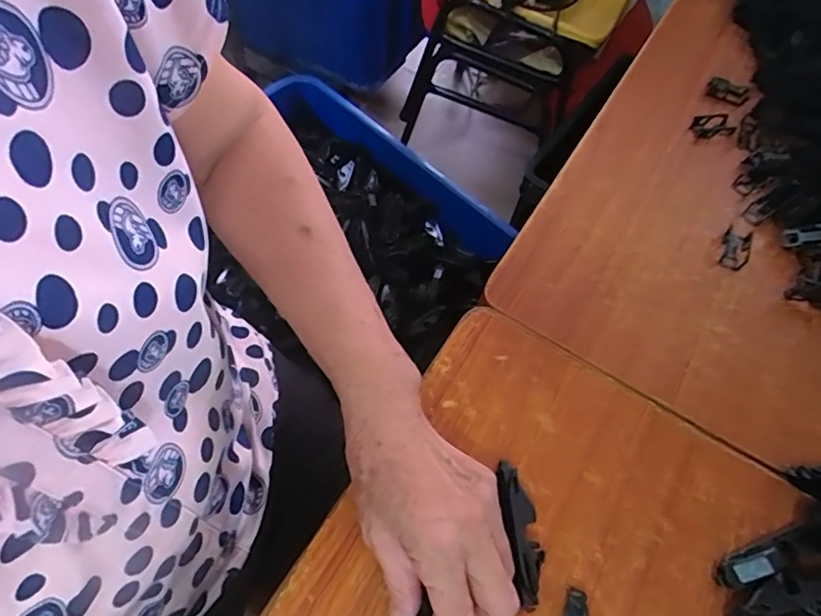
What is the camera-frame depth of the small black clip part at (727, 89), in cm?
57.3
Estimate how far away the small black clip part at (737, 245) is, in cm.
46.4
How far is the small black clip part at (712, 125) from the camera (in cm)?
53.9
